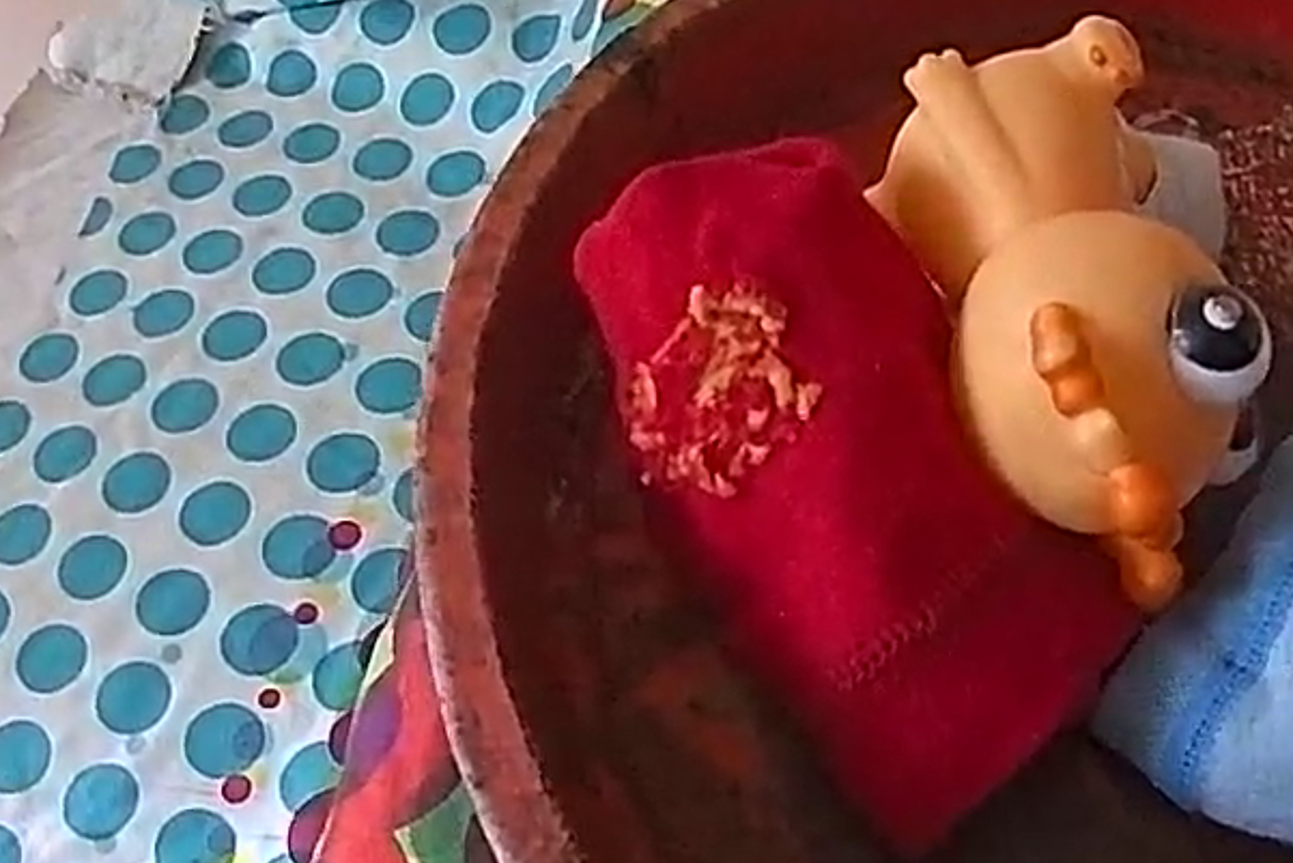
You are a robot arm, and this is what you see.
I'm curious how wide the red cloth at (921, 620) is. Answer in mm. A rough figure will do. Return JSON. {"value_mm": 45}
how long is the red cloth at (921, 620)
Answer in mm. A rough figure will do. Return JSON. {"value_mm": 99}
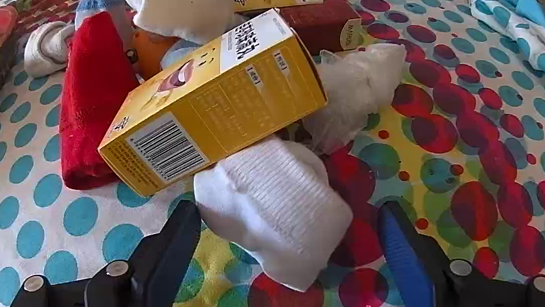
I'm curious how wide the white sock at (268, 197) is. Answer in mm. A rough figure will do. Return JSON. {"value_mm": 52}
